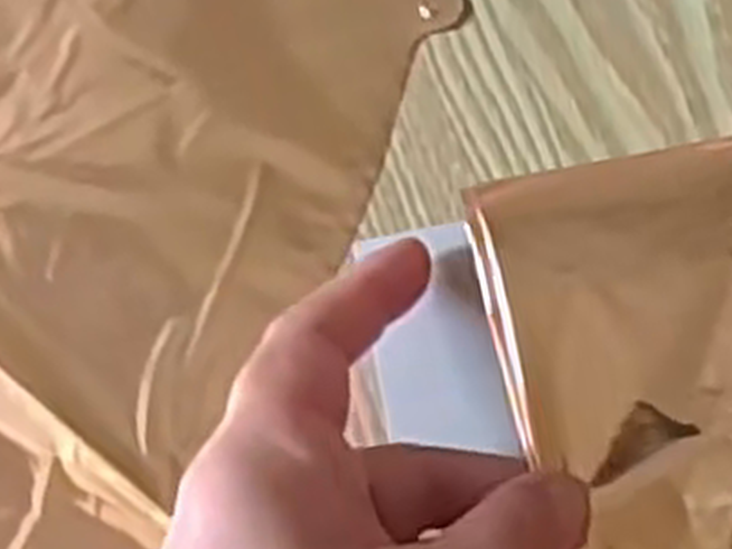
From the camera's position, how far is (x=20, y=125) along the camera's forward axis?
1.210ft

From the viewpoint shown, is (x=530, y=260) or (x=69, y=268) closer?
(x=530, y=260)

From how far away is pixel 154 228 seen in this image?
1.163 ft

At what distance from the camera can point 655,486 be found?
0.296 meters

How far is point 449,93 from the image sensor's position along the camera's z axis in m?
0.354

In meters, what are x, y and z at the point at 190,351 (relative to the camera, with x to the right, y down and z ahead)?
(-0.040, 0.018, 0.341)

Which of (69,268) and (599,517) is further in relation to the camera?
(69,268)

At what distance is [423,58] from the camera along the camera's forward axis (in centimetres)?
35.8

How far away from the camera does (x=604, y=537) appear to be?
11.56 inches

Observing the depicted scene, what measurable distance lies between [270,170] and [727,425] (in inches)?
5.11

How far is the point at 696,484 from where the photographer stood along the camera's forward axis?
0.966 ft

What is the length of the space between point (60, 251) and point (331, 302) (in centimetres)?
8.7

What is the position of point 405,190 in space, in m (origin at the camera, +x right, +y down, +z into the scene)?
(0.010, -0.020, 0.347)

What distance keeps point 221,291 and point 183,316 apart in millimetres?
11

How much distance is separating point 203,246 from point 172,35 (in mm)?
57

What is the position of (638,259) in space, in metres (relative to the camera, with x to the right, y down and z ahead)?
(0.061, -0.004, 0.311)

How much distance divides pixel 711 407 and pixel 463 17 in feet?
0.401

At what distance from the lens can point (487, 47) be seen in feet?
1.167

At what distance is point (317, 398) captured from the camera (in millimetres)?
284

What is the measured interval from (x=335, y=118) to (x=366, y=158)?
1.4 cm
